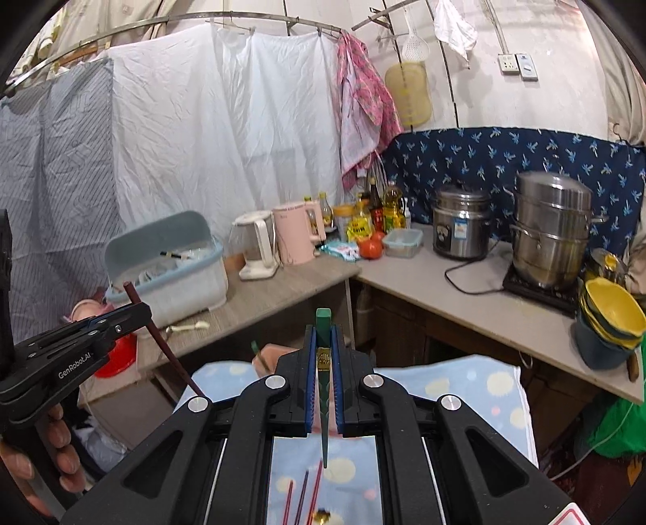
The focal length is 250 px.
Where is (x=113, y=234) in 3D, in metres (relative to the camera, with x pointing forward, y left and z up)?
(0.668, 0.777, 0.136)

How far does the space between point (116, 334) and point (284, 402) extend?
0.141m

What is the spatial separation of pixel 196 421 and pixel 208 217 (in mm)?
973

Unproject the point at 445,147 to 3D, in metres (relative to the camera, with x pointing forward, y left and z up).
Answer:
(0.975, -0.569, 0.585)

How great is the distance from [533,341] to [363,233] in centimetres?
80.6

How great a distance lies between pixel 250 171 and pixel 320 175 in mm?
351

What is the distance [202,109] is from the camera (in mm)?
712

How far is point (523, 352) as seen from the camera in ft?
1.500

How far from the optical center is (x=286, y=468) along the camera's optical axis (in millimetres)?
331

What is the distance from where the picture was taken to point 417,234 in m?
0.999

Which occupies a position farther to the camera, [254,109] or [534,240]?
[254,109]

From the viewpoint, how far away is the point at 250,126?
2.951 ft

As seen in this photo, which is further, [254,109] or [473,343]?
[254,109]

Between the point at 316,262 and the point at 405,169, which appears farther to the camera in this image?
the point at 405,169

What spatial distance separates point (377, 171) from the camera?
1.294 m

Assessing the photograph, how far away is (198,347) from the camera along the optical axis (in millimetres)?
603

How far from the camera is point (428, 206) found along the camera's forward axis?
1252 millimetres
